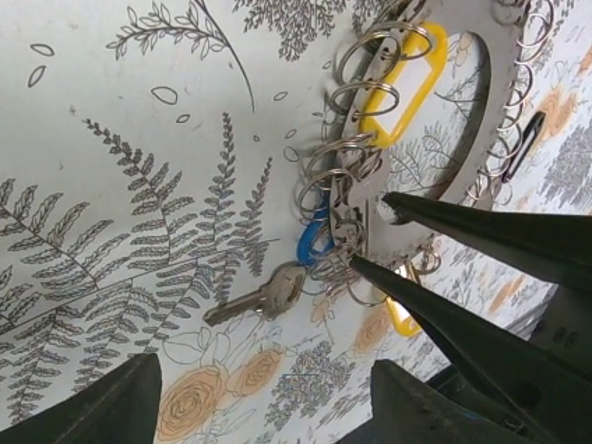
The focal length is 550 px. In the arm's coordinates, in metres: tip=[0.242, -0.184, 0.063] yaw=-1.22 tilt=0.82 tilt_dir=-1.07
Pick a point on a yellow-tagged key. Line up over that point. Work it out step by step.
Yellow-tagged key: at (413, 76)
Spot straight below the gripper: (154, 285)
Error right in the image ≈ 0.117 m
Error up in the image ≈ 0.036 m
Image right, in the arm's axes = (cos(yaw), sin(yaw)) = (cos(-1.22), sin(-1.22)) = (0.344, -0.939)
Image up, in the arm's axes = (-sin(yaw), cos(yaw)) = (0.939, 0.344)
Move = error right × image right + error up × image up = 0.117 × (0.344, -0.939) + 0.036 × (0.939, 0.344) = (0.074, -0.097) m
Target = tip + move = (0.242, -0.184) + (0.074, -0.097) = (0.316, -0.281) m
Length of the move = √(0.074² + (-0.097)²) = 0.122 m
Lined up already (within 0.02 m)? 0.122 ≥ 0.02, so no
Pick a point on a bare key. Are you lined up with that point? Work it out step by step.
Bare key: at (274, 299)
Spot straight below the gripper: (154, 285)
Error right in the image ≈ 0.054 m
Error up in the image ≈ -0.042 m
Image right, in the arm's axes = (cos(yaw), sin(yaw)) = (cos(-1.22), sin(-1.22)) = (0.344, -0.939)
Image up, in the arm's axes = (-sin(yaw), cos(yaw)) = (0.939, 0.344)
Move = error right × image right + error up × image up = 0.054 × (0.344, -0.939) + (-0.042) × (0.939, 0.344) = (-0.021, -0.065) m
Target = tip + move = (0.242, -0.184) + (-0.021, -0.065) = (0.221, -0.249) m
Length of the move = √((-0.021)² + (-0.065)²) = 0.068 m
Lined up (within 0.02 m)? 0.068 ≥ 0.02, so no
